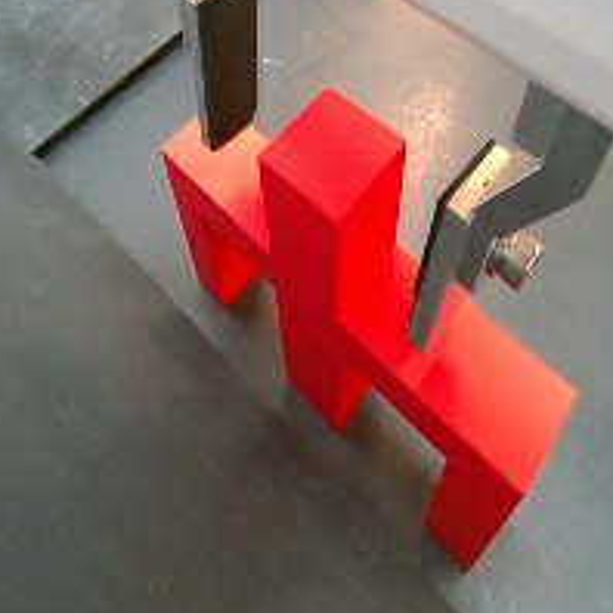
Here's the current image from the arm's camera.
**Question:** Please verify whether the lens is less than 50 cm from pixel <140, 314>. Return a boolean.
**Answer:** true

**Question:** What is the depth value of pixel <503, 113>, in centimetres? Round it. Use a full sentence.
**Answer:** From the lens, pixel <503, 113> is about 29 cm away.

**Question:** Of pixel <54, 589> and pixel <314, 540>, which lies nearer to the camera? Use a full sentence.
**Answer:** Comparing pixel <54, 589> with pixel <314, 540>, the nearer to the camera is pixel <54, 589>.

**Question:** So how far away from us is pixel <351, 407> in this picture, in centimetres? Round it. Use a full sentence.
**Answer:** Seen from the camera, pixel <351, 407> lies at a depth of 20 cm.

**Question:** Let me know the depth of pixel <407, 26>. (in centimetres) Round it. Use a full sentence.
**Answer:** The z-distance from the camera to pixel <407, 26> is 33 cm.

**Question:** If you stretched a string from pixel <407, 26> straight to pixel <503, 113>, how long would it be, in centimetres? Round it. Use a full sentence.
**Answer:** A string stretched from pixel <407, 26> to pixel <503, 113> would measure 9 cm.

**Question:** Distance, pixel <555, 410> to pixel <140, 314>, in centimetres? Round it. Use a full sentence.
**Answer:** Measured point to point, pixel <555, 410> and pixel <140, 314> are 16 cm apart.

**Question:** Report the depth value at pixel <555, 410>. (in centimetres) Round it. Use a full sentence.
**Answer:** Pixel <555, 410> sits 14 cm from the camera.

